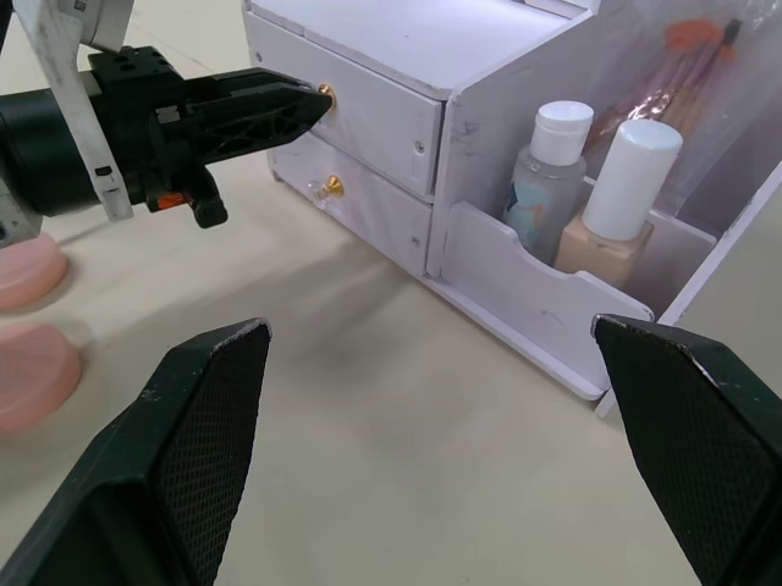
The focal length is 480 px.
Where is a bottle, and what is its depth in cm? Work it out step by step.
Position in the image: (550, 170)
Endpoints: (514, 168), (580, 188)
Apparent span = sqrt((580 - 514)**2 + (188 - 168)**2) = 69 px
Real span ~ 3.1 cm
Distance = focal length * real span / apparent span = 480 * 3.1 / 69 = 21.6 cm
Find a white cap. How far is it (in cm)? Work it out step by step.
Position in the image: (644, 149)
Endpoints: (604, 237), (657, 122)
Apparent span = sqrt((657 - 604)**2 + (237 - 122)**2) = 127 px
Real span ~ 4.9 cm
Distance = focal length * real span / apparent span = 480 * 4.9 / 127 = 18.5 cm
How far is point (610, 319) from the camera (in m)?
0.09
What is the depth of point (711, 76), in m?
0.25
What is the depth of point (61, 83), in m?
0.16
